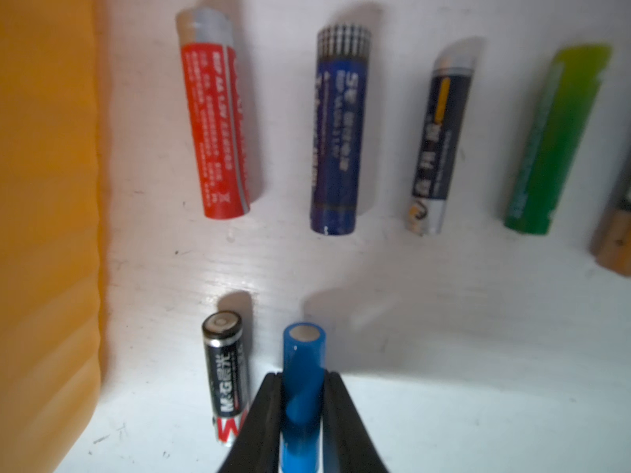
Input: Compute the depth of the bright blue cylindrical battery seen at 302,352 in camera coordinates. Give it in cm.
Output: It's about 8.2 cm away.
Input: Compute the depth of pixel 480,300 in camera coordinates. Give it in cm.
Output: It's about 9.1 cm away.
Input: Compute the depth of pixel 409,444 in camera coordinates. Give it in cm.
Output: It's about 11.1 cm away.
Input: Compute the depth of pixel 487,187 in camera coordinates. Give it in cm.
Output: It's about 8.1 cm away.
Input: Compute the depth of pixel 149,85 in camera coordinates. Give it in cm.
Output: It's about 7.3 cm away.
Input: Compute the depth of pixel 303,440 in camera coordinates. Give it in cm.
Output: It's about 8.6 cm away.
